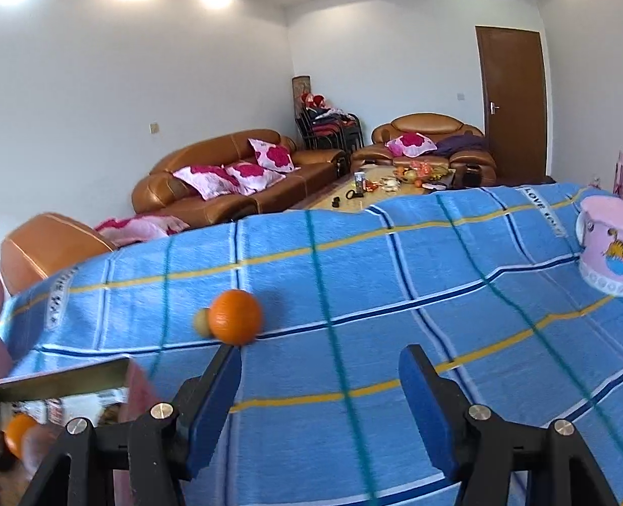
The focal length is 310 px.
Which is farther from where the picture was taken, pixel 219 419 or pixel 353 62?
pixel 353 62

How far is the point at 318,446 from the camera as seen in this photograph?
6.07 inches

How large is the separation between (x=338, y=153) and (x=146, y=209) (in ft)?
6.91

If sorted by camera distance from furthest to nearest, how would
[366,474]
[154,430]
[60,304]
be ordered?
[60,304], [366,474], [154,430]

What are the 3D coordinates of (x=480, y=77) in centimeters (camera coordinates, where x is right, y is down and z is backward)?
(209.8, -224.0, -301.5)

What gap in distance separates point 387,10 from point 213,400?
4.58 metres

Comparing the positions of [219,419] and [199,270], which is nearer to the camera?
[219,419]

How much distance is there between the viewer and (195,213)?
1.81 meters

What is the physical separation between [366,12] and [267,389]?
4.58m

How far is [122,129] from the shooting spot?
200.1cm

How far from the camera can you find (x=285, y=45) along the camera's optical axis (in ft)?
12.24

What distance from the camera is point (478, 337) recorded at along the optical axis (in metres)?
0.21

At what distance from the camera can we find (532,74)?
8.731 feet

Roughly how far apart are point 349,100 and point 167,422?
4380 millimetres

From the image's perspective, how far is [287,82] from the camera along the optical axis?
12.658 feet

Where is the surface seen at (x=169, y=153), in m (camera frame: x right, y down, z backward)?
(-1.250, -0.888, -2.444)

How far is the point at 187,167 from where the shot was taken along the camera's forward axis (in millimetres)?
2283

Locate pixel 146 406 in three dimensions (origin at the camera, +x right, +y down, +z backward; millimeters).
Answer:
(-107, 96, -160)

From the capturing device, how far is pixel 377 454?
0.471 feet

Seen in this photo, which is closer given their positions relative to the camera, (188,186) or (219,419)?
(219,419)

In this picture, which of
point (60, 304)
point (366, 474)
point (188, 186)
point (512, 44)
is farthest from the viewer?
point (512, 44)

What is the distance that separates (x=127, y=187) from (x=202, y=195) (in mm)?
689

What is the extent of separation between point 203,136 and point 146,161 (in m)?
0.70
